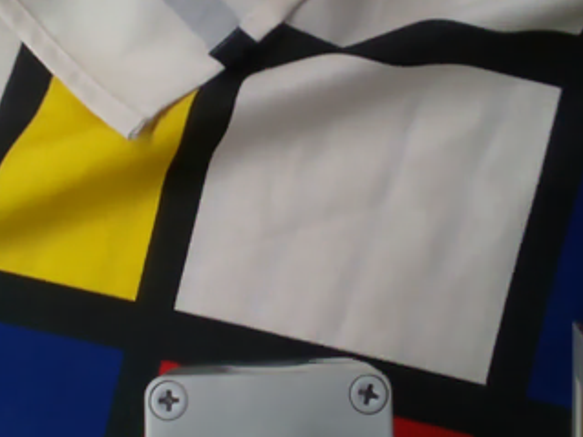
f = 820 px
Relative to the camera, pixel (143, 159) sits at a depth of 415 mm.
The real-world distance between pixel (181, 218) and pixel (26, 277) is approximately 86 mm.
distance from pixel (143, 159) to pixel (22, 412) is roughly 146 mm
In this image, the depth of pixel (472, 223) is roughly 427 mm.
